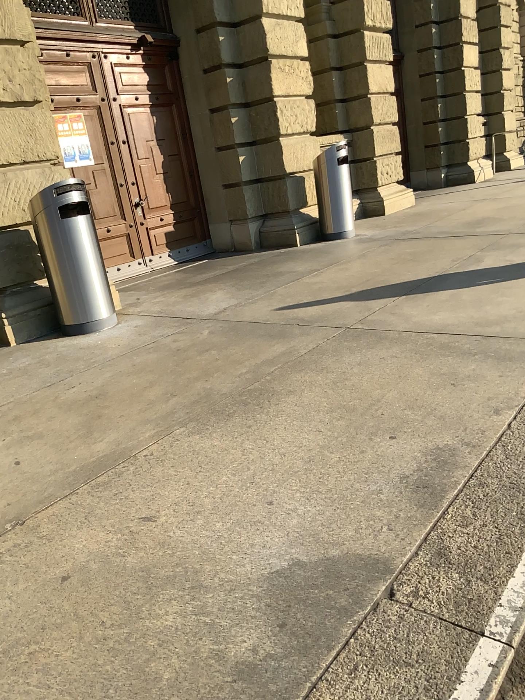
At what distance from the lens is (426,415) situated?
8.40 ft

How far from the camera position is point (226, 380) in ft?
10.9

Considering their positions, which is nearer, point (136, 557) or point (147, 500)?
point (136, 557)

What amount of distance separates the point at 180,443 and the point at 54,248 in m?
2.86

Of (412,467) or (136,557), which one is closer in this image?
(136,557)

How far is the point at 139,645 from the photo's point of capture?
1.55 metres

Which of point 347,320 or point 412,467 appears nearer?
point 412,467

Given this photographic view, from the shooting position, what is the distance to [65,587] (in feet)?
5.98

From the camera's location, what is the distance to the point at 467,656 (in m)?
1.37

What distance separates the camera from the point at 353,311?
4.28 m

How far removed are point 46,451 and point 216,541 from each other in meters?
1.26

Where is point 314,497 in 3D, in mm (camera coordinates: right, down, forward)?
(192, 562, 2094)

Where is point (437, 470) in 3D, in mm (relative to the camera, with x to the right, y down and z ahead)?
(650, 472, 2137)

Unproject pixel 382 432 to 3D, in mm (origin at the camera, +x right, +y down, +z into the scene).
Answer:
(521, 385, 2484)

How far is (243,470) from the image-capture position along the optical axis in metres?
2.35

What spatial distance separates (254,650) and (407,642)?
384 millimetres

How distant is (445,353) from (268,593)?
200 cm

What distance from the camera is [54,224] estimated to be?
190 inches

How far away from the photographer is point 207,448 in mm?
2578

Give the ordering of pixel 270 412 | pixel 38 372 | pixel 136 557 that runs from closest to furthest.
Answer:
pixel 136 557 → pixel 270 412 → pixel 38 372

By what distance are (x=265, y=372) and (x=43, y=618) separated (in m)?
1.89

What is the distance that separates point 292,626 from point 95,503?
1068mm

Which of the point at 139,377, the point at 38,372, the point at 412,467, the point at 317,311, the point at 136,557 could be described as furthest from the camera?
the point at 317,311
